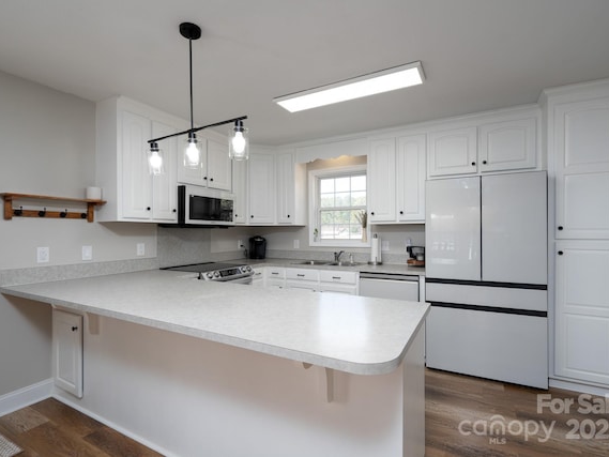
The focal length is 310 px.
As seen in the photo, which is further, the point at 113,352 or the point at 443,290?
the point at 443,290

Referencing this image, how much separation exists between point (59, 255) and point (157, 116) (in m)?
1.43

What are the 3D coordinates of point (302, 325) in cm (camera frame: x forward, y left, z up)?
(125, 1, -39)

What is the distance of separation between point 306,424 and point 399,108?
2611mm

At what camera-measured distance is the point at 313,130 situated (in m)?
3.50

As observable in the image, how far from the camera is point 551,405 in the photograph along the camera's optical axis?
2.34 metres

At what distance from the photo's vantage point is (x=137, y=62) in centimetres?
208

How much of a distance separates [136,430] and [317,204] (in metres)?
3.13

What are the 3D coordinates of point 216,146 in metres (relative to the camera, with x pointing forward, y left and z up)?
(3.58, 1.00, 0.94)

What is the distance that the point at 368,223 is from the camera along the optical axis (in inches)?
141

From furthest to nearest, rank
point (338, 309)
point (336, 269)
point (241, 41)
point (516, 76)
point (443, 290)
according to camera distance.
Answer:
1. point (336, 269)
2. point (443, 290)
3. point (516, 76)
4. point (241, 41)
5. point (338, 309)

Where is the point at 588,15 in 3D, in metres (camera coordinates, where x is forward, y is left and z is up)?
(1.64, -1.48, 1.11)

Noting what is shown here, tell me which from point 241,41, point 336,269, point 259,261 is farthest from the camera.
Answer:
point 259,261

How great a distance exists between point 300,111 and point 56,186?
211 cm

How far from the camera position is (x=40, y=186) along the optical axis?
7.75ft

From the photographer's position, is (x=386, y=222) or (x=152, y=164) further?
(x=386, y=222)

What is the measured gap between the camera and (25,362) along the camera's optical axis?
2.32 m

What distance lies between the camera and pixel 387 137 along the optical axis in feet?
11.2

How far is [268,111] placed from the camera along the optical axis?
2942 mm

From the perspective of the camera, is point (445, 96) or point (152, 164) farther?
point (445, 96)

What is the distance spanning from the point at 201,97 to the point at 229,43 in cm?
86

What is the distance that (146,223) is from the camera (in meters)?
3.06

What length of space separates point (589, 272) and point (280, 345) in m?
2.70
